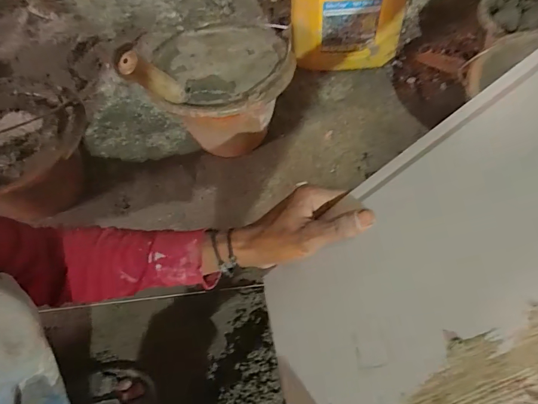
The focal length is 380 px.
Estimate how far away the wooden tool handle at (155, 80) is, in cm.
56.5
